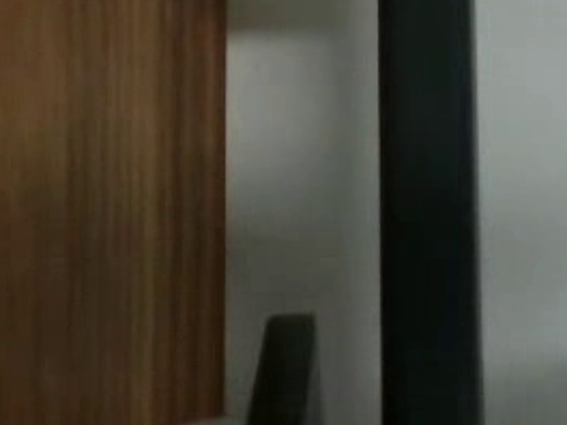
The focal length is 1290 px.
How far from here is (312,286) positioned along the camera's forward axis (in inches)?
10.19

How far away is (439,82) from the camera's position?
20.1 centimetres

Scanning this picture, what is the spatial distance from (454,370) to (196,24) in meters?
0.09

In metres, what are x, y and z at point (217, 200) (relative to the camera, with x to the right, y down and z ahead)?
(-0.013, -0.002, 0.263)

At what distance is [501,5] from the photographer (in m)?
0.26

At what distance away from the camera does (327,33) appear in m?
0.27

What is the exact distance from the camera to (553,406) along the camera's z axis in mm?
244

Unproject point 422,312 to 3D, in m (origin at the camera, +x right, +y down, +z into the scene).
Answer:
(0.021, 0.015, 0.199)

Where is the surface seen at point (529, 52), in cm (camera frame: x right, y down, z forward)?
(4.9, -3.2, 25.4)

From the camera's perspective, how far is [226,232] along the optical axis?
265 millimetres

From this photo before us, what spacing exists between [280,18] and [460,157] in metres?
0.08

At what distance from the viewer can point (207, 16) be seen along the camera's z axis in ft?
0.85

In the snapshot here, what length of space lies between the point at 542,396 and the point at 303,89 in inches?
3.07

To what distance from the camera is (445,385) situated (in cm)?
19.8

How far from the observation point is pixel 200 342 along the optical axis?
0.826ft
